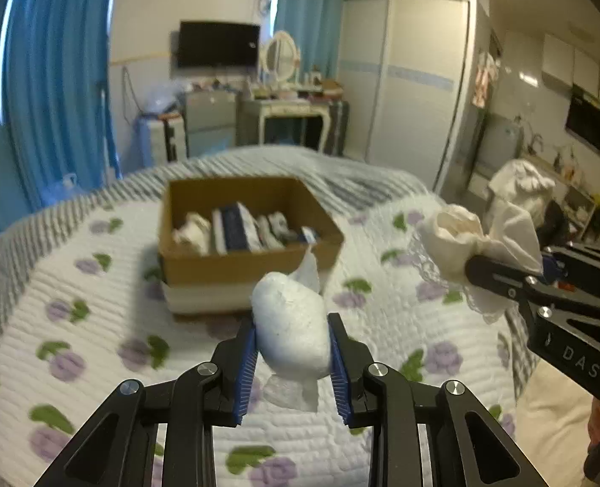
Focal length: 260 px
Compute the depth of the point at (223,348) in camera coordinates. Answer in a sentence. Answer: The camera's distance to the point at (223,348) comes out to 8.5 centimetres.
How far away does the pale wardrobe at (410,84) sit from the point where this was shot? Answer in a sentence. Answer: Seen from the camera, the pale wardrobe at (410,84) lies at a depth of 184.2 centimetres.
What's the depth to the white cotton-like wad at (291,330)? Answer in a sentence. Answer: The estimated depth of the white cotton-like wad at (291,330) from the camera is 9.6 centimetres.
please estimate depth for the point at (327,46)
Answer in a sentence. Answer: Relative to the camera, the point at (327,46) sits at a depth of 214.3 centimetres.
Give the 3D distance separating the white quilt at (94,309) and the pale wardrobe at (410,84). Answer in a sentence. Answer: The distance separating the white quilt at (94,309) and the pale wardrobe at (410,84) is roughly 250.3 centimetres.
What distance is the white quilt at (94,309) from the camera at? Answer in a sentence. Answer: Relative to the camera, the white quilt at (94,309) sits at a depth of 25.5 centimetres.
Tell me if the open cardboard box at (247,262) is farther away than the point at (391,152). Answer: no
